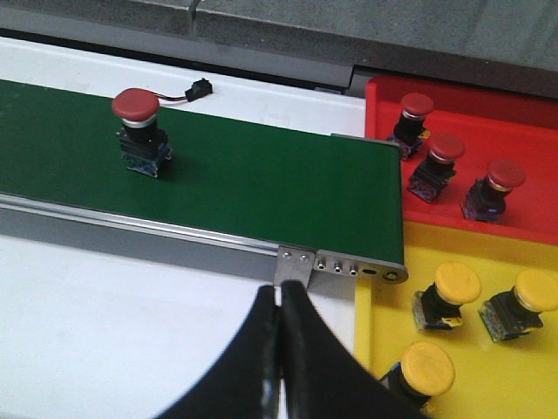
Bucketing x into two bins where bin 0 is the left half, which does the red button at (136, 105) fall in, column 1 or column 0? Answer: Column 0
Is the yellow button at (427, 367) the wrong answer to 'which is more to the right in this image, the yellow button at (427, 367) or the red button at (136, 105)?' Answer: No
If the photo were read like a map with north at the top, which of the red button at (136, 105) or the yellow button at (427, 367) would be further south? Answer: The yellow button
